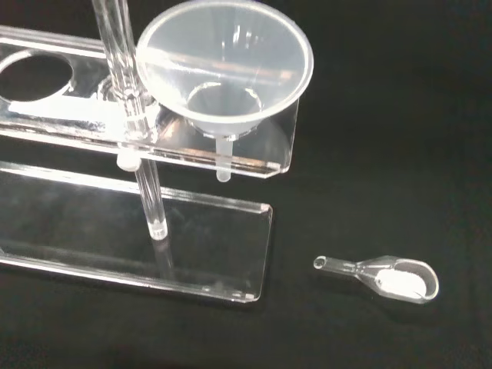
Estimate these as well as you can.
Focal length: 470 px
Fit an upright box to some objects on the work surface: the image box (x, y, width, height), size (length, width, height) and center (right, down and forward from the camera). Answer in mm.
- clear glass weighing scoop: [314, 256, 125, 48], [103, 31, 25], [113, 78, 406] mm

